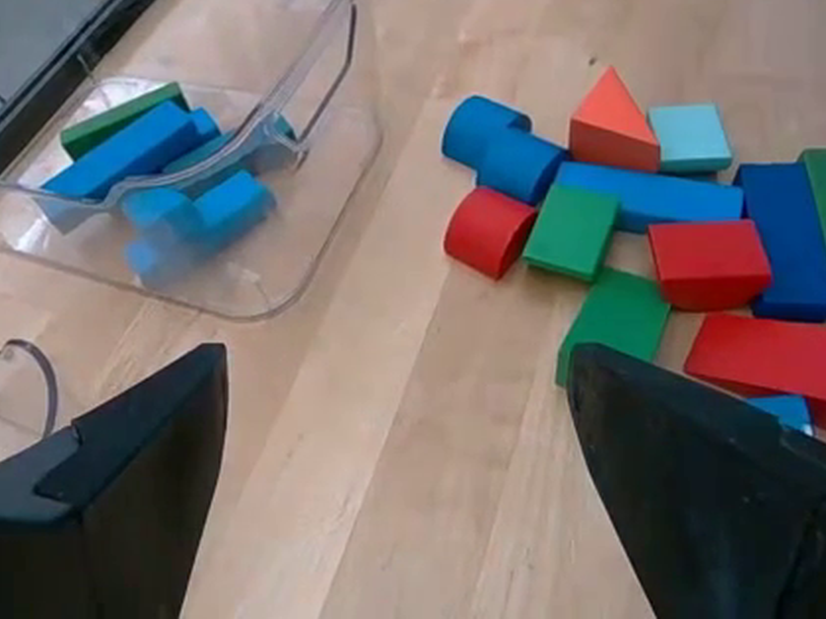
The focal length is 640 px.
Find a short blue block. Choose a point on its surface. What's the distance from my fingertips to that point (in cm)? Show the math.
Where the fingertips would meet: pixel (393, 383), depth ~ 11.0 cm
Short blue block: pixel (483, 117), depth ~ 31.1 cm
Forward = object depth - fingertip depth = 31.1 - 11.0 = 20.1 cm
Right of the fingertips ~ 6.3 cm
Down from the fingertips ~ -9.4 cm
Distance = sqrt(forward**2 + right**2 + down**2) = sqrt(20.1**2 + 6.3**2 + (-9.4)**2) = 23.1 cm
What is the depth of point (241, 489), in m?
0.246
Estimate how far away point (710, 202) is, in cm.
26.1
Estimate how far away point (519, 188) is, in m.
0.289
